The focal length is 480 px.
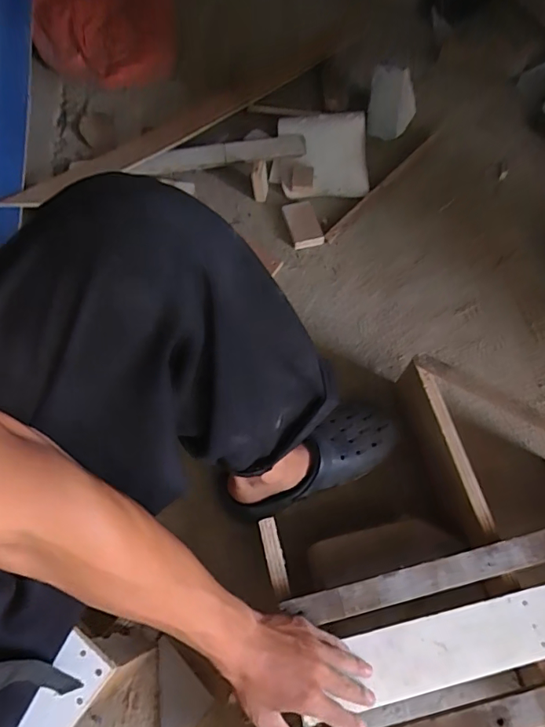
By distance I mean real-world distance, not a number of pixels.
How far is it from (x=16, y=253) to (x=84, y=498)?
0.14 meters

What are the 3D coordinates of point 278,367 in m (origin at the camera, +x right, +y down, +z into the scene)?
(0.005, 0.003, 0.417)

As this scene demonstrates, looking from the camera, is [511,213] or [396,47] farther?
[396,47]

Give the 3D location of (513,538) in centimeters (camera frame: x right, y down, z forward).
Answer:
(28.2, 20.5, 55.8)

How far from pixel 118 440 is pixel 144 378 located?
6.1cm

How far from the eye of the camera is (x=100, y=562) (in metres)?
0.28

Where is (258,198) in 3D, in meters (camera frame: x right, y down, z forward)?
(-0.028, -0.336, 0.972)

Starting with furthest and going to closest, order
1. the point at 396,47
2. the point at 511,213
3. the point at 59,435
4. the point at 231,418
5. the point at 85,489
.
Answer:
the point at 396,47 > the point at 511,213 > the point at 231,418 > the point at 59,435 > the point at 85,489

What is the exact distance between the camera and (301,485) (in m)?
0.63

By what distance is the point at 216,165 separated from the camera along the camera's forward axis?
3.147 ft

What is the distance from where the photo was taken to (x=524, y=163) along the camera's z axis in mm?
1058

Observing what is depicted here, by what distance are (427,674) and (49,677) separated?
0.37 m

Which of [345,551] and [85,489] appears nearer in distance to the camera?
[85,489]

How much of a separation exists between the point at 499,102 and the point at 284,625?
1156 millimetres

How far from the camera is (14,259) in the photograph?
0.25m

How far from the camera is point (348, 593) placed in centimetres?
52.9

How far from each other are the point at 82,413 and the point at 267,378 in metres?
0.17

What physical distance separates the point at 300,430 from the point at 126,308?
0.33 meters

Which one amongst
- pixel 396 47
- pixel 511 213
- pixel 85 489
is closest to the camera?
pixel 85 489

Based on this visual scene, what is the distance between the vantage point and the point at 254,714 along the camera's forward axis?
430mm

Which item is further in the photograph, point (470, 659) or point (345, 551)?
point (345, 551)

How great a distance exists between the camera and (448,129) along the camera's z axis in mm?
1039

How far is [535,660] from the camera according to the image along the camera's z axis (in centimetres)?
50.7
